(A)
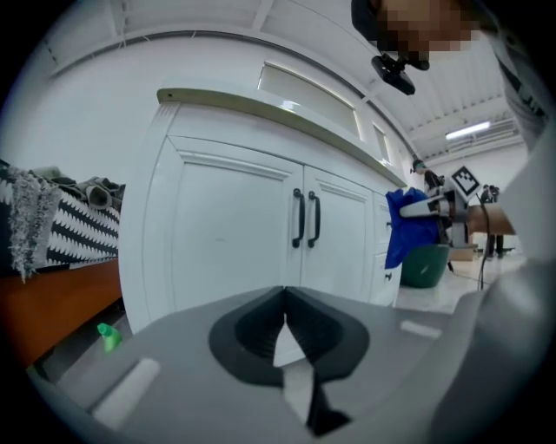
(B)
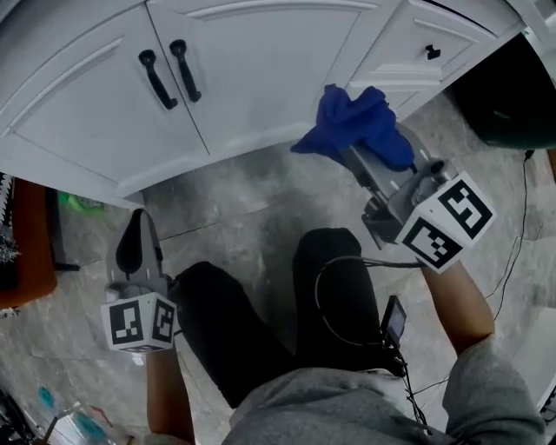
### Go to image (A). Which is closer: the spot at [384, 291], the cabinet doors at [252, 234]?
Of the two, the spot at [384, 291] and the cabinet doors at [252, 234], the one nearest the camera is the cabinet doors at [252, 234].

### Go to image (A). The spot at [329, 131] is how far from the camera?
In camera coordinates, the spot at [329, 131] has a depth of 28.7 centimeters.

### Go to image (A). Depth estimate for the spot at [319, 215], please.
The distance between the lens and the spot at [319, 215] is 27.0 centimeters.

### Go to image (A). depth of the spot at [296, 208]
In camera coordinates, the spot at [296, 208] has a depth of 26.8 centimeters.

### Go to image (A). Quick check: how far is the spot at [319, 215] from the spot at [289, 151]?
The spot at [319, 215] and the spot at [289, 151] are 15.8 centimeters apart.

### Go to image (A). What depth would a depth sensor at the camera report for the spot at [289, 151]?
From where the picture was taken, the spot at [289, 151] is about 27.3 centimeters away.

